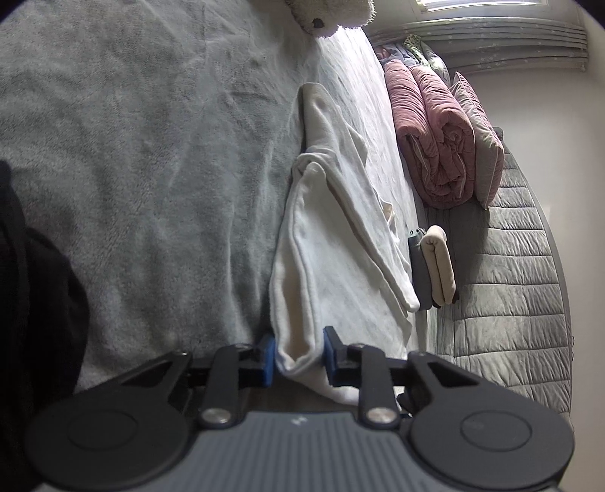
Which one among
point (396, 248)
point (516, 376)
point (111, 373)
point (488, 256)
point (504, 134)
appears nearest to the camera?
point (111, 373)

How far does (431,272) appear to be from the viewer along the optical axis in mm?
634

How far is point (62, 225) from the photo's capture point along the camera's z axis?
0.205 feet

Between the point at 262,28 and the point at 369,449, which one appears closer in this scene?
the point at 369,449

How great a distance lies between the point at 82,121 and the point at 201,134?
0.061m

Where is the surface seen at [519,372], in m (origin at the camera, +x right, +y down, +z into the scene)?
(0.799, 0.381, 0.732)

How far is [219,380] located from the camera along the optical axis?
2.97 inches

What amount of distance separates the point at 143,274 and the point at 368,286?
0.241 metres

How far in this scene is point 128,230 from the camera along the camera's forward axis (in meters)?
0.084

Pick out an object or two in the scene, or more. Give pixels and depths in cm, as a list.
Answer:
- quilted grey bedspread [511,303]: 86.2 cm
- cream white garment [333,242]: 22.6 cm
- grey fleece bed cover [151,170]: 9.4 cm
- rolled pink quilt [435,133]: 85.1 cm

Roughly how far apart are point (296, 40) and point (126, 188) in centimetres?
28.4

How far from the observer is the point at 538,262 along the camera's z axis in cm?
88.6

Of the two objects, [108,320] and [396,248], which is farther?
[396,248]

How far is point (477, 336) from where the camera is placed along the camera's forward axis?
0.851 m

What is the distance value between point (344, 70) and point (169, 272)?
478mm

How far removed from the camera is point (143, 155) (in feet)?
0.297

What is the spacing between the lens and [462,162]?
91.8 cm

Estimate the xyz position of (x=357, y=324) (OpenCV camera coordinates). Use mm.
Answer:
(55, 54, 255)
